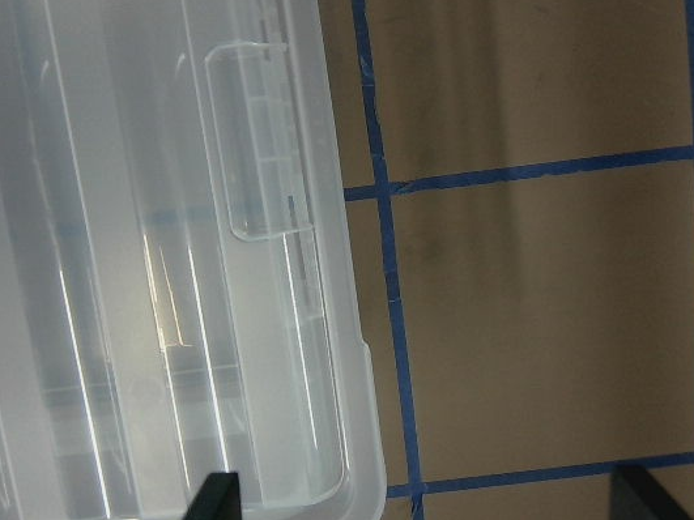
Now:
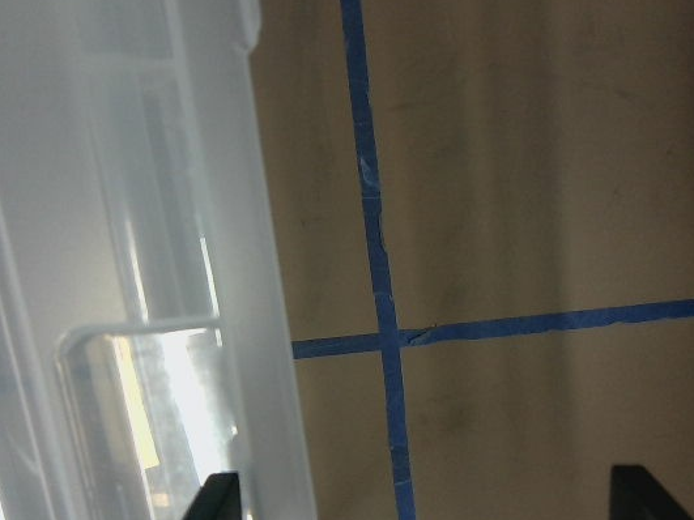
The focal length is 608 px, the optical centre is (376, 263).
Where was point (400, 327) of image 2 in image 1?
[390, 180]
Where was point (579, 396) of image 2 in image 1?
[521, 231]
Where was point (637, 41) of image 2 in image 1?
out of view
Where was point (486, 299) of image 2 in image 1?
[451, 158]
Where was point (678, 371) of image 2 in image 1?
[593, 211]
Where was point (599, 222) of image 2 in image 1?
[529, 101]
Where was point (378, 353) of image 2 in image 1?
[375, 200]
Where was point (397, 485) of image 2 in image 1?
[391, 302]
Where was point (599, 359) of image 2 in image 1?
[534, 203]
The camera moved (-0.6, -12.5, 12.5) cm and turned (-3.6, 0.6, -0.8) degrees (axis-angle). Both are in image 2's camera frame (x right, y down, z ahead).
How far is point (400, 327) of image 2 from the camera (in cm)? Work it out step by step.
Match in image 1: (390, 180)
Lens distortion: small
Without the rotation = (390, 180) rotated by (3.6, -0.6, 0.8) degrees = (385, 141)
Disparity in y = 141 − 327 = -186 px
Pixels from centre = 141 − 263 = -122 px
Depth = (focal length × move down − pixels from centre × move ahead) / disparity = (608 × (-12.5) − (-122) × 12.5) / (-186) = (-7600 − (-1525)) / (-186) = -6075 / (-186) = 32.7 cm
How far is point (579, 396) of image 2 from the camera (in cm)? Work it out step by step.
Match in image 1: (521, 231)
Lens distortion: small
Without the rotation = (521, 231) rotated by (3.6, -0.6, 0.8) degrees = (516, 195)
Disparity in y = 195 − 396 = -201 px
Pixels from centre = 195 − 263 = -68 px
Depth = (focal length × move down − pixels from centre × move ahead) / disparity = (608 × (-12.5) − (-68) × 12.5) / (-201) = (-7600 − (-850)) / (-201) = -6750 / (-201) = 33.6 cm
